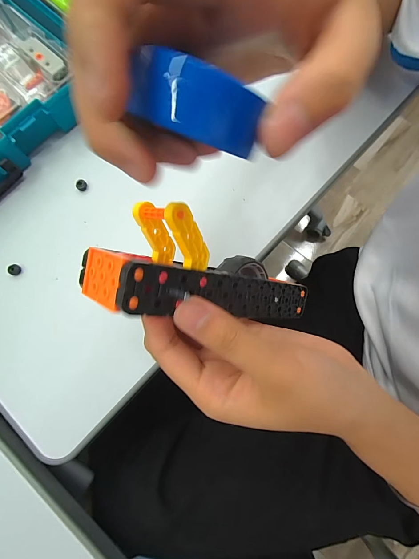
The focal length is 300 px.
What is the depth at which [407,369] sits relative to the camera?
0.910ft

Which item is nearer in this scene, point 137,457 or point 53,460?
point 53,460

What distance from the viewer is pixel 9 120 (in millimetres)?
282

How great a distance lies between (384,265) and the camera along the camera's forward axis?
31.8 centimetres

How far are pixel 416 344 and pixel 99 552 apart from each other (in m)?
0.312

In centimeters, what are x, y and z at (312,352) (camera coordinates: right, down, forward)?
(5.5, 3.9, 16.2)

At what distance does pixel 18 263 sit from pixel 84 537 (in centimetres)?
24.1

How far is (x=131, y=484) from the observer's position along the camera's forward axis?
293 mm

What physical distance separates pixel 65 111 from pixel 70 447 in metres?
0.314

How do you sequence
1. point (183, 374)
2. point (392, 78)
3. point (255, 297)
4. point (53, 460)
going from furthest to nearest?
1. point (392, 78)
2. point (53, 460)
3. point (255, 297)
4. point (183, 374)

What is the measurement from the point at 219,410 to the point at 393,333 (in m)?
0.222

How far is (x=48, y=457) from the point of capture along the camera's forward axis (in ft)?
0.825

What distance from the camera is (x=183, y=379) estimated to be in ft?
0.546

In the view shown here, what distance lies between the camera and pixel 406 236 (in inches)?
11.47

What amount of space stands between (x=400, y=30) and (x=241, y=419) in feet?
1.130

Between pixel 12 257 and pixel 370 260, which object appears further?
pixel 370 260

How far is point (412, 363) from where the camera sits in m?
0.270

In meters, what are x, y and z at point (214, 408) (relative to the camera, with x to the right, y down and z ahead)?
(0.003, 0.070, 0.164)

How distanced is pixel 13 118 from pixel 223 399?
1.025 feet

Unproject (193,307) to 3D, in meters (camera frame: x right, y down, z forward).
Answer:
(-0.008, 0.013, 0.145)

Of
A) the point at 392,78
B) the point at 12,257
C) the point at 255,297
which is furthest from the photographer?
the point at 392,78

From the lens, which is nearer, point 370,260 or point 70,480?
point 70,480

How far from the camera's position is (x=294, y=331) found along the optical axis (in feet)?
0.662
